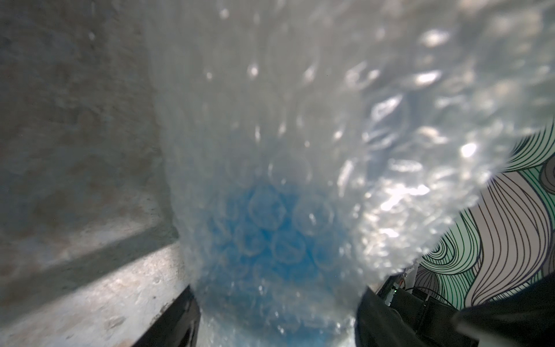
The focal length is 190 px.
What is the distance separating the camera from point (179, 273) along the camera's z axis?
11.6 cm

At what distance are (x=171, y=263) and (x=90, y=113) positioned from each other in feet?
0.262

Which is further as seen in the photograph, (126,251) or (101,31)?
(126,251)

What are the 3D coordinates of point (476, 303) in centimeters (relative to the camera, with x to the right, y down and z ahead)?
(61.9, 36.1, 59.0)

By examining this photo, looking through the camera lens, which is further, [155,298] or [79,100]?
[155,298]

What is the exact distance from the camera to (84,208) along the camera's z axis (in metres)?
0.083

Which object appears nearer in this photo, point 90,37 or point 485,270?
point 90,37

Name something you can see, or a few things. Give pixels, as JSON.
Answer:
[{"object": "blue bowl", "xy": [270, 234]}]

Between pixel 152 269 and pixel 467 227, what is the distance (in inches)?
30.48

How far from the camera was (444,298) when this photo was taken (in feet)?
2.140

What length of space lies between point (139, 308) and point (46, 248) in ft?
0.172

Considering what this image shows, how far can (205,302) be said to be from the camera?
9.0 centimetres

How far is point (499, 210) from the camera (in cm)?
49.9

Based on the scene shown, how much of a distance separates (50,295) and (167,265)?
0.045 m

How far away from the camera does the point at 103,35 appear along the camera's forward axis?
7.5 cm

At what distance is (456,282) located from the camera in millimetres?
615

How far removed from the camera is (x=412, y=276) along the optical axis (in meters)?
0.639

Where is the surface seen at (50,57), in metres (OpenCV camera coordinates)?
(-0.079, -0.040, 0.068)
